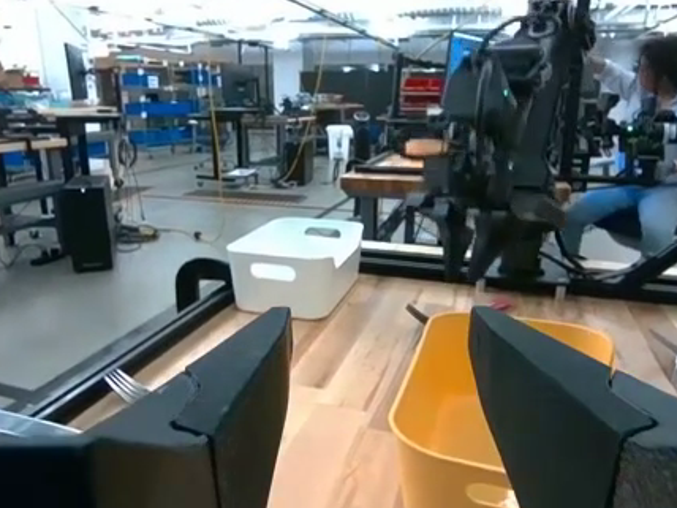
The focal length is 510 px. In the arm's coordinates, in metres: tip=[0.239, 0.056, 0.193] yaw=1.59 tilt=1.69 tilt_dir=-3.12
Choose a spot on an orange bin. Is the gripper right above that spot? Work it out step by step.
Orange bin: pixel (454, 481)
Where the gripper would land: below the image
Gap right in the image ≈ 0.051 m
Gap up in the image ≈ 0.130 m
Image right, in the arm's axes = (cos(yaw), sin(yaw)) = (cos(1.59), sin(1.59)) = (-0.019, 1.000)
Image up, in the arm's axes = (-sin(yaw), cos(yaw)) = (-1.000, -0.019)
Move = gap right × image right + gap up × image up = 0.051 × (-0.019, 1.000) + 0.130 × (-1.000, -0.019) = (-0.131, 0.049) m
Goal = tip + move = (0.239, 0.056) + (-0.131, 0.049) = (0.108, 0.105) m
Length of the move = √((-0.131)² + 0.049²) = 0.140 m
Lined up (within 0.02 m)? 0.140 ≥ 0.02, so no
